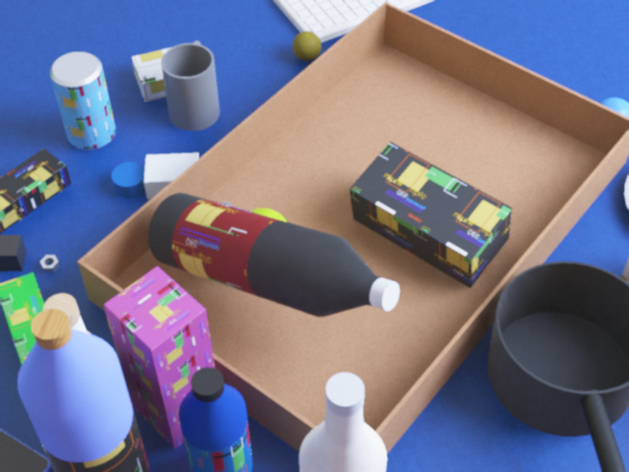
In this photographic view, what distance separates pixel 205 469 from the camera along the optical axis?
39.42 inches

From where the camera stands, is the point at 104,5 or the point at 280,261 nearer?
the point at 280,261

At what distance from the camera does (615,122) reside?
1.315 m

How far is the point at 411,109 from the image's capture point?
1.417 m

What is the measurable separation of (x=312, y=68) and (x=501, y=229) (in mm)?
355

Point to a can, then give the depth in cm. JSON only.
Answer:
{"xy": [83, 99], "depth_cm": 130.1}

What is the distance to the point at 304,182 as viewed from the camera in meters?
1.332

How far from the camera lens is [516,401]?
3.581 feet

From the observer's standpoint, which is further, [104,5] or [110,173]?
[104,5]

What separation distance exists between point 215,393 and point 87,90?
53.3cm

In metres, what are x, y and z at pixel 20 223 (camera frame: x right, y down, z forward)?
(-0.376, -0.016, 1.294)

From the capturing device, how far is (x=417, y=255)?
4.095 ft

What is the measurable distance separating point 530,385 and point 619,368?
0.156 metres

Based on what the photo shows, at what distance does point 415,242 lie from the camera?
1225mm

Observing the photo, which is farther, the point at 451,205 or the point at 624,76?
the point at 624,76

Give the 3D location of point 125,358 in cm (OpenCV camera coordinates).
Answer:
(-19.2, 12.4, 102.9)

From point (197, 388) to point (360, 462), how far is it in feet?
0.570

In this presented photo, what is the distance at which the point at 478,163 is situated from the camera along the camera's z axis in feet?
4.432
